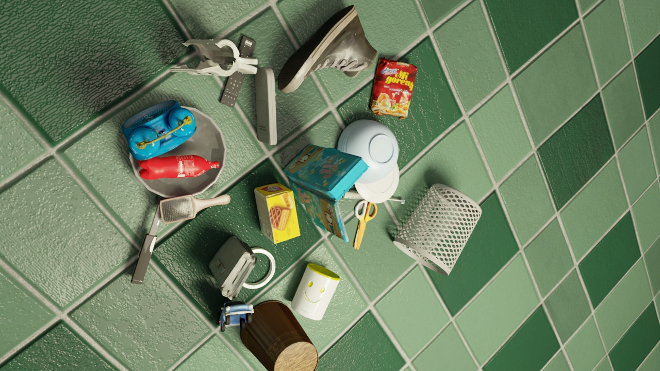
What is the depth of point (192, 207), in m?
0.91
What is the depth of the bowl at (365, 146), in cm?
107.7
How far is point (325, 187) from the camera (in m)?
0.92
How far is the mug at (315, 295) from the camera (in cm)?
109.6
